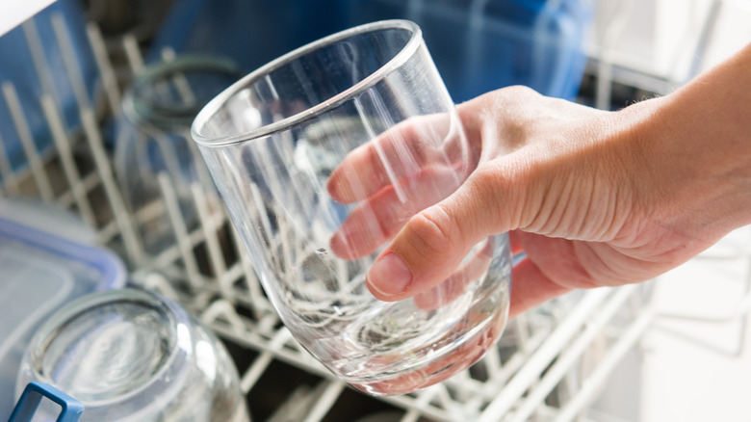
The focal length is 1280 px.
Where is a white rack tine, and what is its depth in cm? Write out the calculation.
Position in the image: (111, 186)
Edges: (84, 107), (138, 263)
Span in the image = sqrt((138 - 84)^2 + (263 - 107)^2) = 165 px
Real span ≈ 8.3 cm
Depth = focal length * real span / span in the image = 1280 * 8.3 / 165 = 64.4 cm
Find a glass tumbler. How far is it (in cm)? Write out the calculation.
Position in the image: (350, 199)
Edges: (298, 49), (423, 384)
Span in the image = sqrt((423 - 298)^2 + (384 - 49)^2) = 358 px
Real span ≈ 10.8 cm
Depth = focal length * real span / span in the image = 1280 * 10.8 / 358 = 38.6 cm
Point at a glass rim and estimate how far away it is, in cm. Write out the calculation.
Position in the image: (316, 108)
Edges: (191, 135), (420, 31)
Span in the image = sqrt((420 - 191)^2 + (135 - 31)^2) = 252 px
Real span ≈ 7.3 cm
Depth = focal length * real span / span in the image = 1280 * 7.3 / 252 = 37.1 cm
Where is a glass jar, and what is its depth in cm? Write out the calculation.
Position in the image: (167, 143)
Edges: (145, 250), (186, 54)
Span in the image = sqrt((186 - 145)^2 + (250 - 54)^2) = 200 px
Real span ≈ 9.9 cm
Depth = focal length * real span / span in the image = 1280 * 9.9 / 200 = 63.4 cm
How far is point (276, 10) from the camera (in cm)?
67.1
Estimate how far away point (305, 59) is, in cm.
42.5
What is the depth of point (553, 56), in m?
0.581
